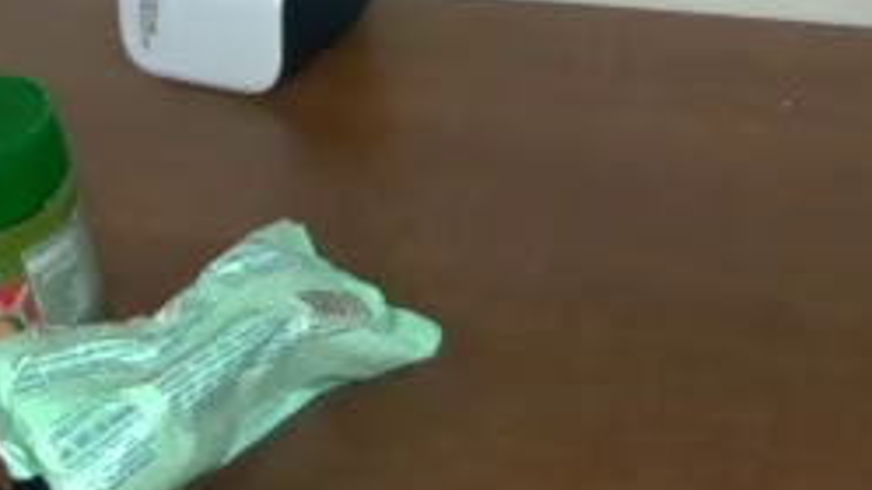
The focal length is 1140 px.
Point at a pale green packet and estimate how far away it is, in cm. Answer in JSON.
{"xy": [124, 404], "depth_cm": 29.5}
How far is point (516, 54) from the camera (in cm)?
58.1
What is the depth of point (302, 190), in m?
0.465
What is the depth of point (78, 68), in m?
0.559
